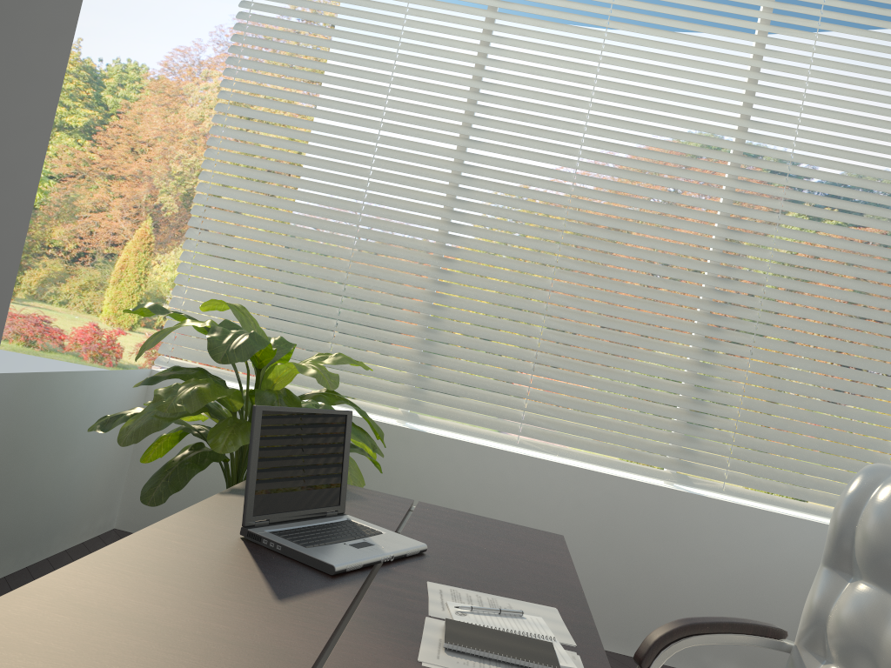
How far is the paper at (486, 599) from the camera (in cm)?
158.9
